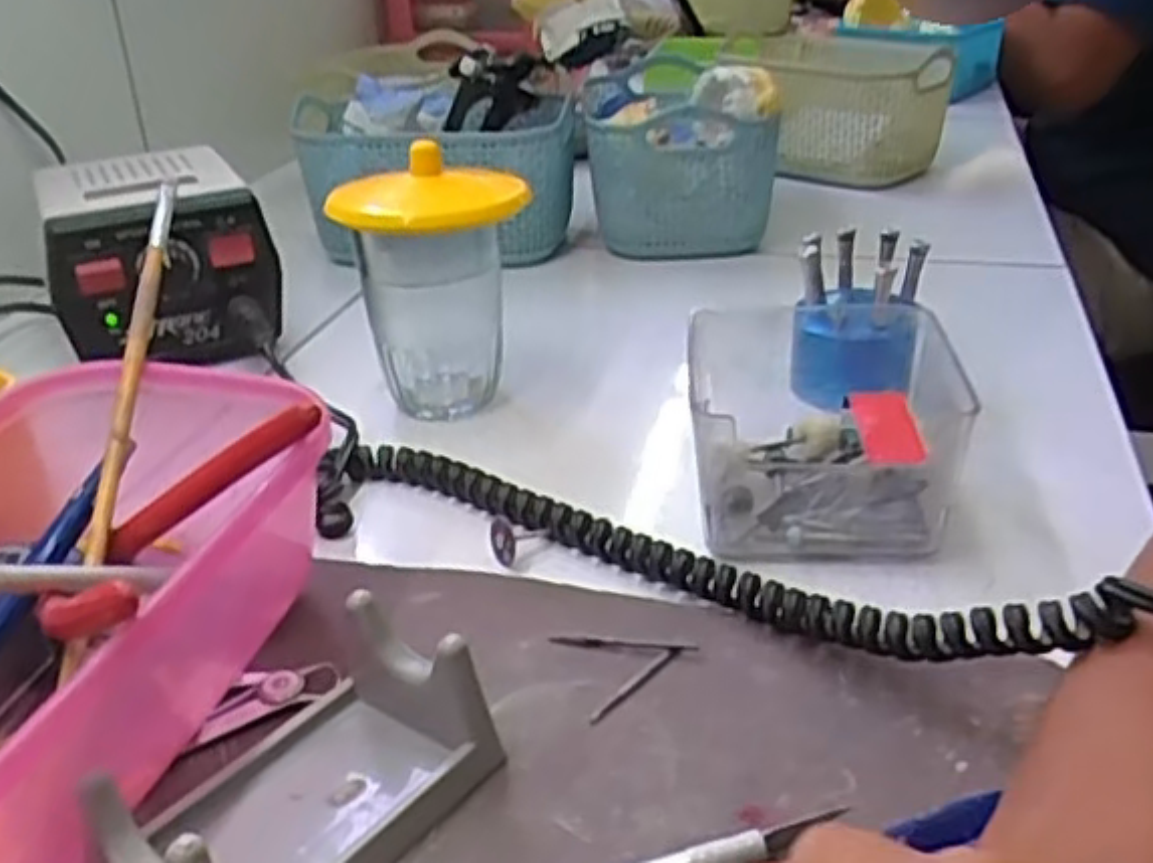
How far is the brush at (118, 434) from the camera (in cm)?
36.9
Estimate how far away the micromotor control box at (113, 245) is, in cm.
57.6
